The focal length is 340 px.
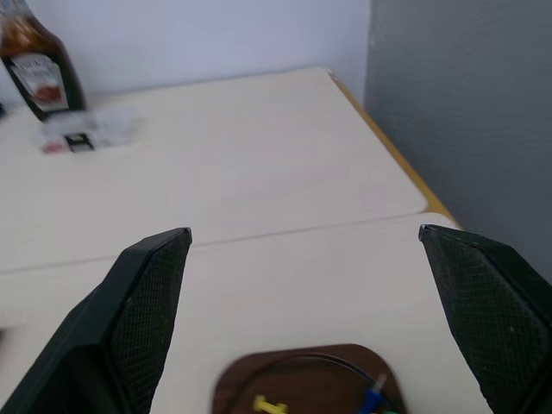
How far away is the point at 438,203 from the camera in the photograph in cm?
29.4

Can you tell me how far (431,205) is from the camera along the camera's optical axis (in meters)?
0.291

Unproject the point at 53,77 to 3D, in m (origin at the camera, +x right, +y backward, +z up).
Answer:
(-0.302, -0.464, 0.179)

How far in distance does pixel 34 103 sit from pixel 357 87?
0.535 meters

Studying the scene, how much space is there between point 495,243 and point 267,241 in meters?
0.202

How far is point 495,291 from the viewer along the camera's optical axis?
6.9 cm

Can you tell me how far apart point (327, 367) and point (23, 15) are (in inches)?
21.32

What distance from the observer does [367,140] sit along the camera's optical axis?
1.290 feet

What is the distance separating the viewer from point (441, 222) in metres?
0.272

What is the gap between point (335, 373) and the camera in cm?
17.1

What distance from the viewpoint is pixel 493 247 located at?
0.247 feet

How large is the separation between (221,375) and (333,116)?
0.359 m

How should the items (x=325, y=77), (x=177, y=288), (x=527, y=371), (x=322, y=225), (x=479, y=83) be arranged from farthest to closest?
(x=325, y=77) > (x=479, y=83) > (x=322, y=225) > (x=177, y=288) > (x=527, y=371)

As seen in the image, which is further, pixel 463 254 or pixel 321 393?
pixel 321 393

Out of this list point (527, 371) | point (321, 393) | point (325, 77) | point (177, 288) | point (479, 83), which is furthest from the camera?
point (325, 77)

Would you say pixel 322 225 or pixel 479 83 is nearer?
pixel 322 225

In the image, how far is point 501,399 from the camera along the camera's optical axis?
0.221ft

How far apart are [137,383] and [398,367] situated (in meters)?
0.149

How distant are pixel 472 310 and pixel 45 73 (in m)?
0.563

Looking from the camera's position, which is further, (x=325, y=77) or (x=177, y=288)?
(x=325, y=77)

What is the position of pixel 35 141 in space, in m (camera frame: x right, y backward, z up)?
(-0.336, -0.479, 0.092)

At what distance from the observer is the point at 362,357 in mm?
174

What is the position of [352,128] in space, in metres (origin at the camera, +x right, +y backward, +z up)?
(0.101, -0.420, 0.097)
